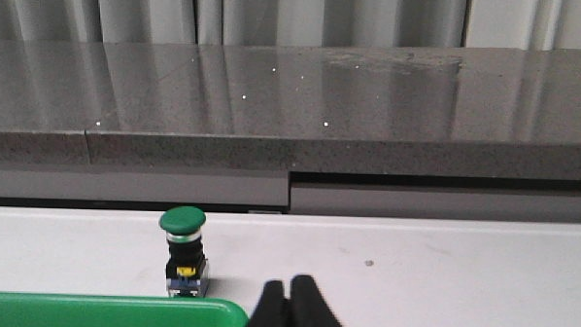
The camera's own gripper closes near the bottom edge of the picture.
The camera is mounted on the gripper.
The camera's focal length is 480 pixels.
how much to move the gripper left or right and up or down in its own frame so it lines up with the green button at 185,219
Left: 0.087m / down: 0.095m
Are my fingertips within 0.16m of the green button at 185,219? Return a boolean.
False
